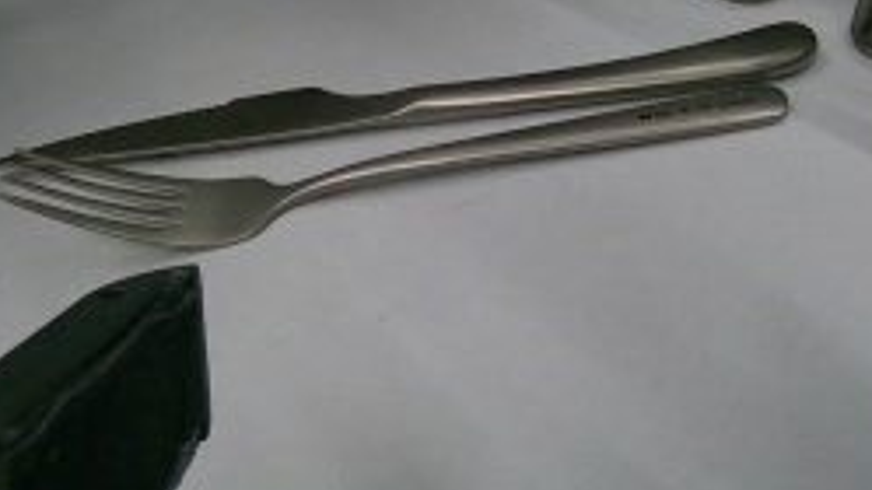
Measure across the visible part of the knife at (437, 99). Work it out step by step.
Physical size ≈ 21.7 cm
Opposite edges: (41, 153), (814, 48)
Size in the image = sqrt((814 - 41)^2 + (153 - 48)^2) = 780 px
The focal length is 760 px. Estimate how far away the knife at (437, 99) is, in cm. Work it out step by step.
Depth = focal length * physical size / size in the image = 760 * 21.7 / 780 = 21.1 cm
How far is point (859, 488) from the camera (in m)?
0.130
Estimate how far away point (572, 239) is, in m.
0.175
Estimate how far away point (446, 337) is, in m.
0.163
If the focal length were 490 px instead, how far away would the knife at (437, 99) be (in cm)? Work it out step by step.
Depth = focal length * physical size / size in the image = 490 * 21.7 / 780 = 13.6 cm
